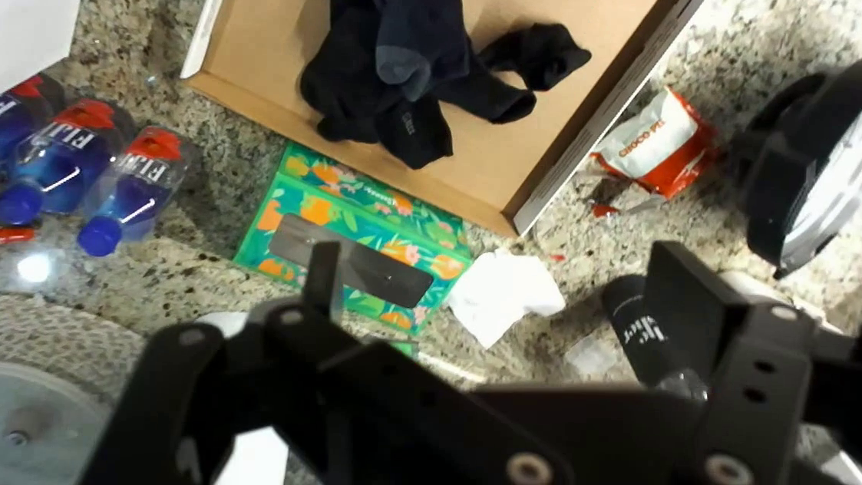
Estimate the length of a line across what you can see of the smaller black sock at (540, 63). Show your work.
True size ≈ 6.5 cm
Opposite edges: (517, 30), (556, 84)
Size in the image = sqrt((556 - 517)^2 + (84 - 30)^2) = 67 px
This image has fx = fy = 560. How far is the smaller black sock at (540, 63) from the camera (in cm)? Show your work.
Depth = focal length * true size / size in the image = 560 * 6.5 / 67 = 54.3 cm
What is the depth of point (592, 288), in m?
0.74
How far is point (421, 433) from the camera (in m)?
0.08
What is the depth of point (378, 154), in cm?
62.6
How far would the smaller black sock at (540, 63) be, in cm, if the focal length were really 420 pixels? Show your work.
Depth = focal length * true size / size in the image = 420 * 6.5 / 67 = 40.7 cm
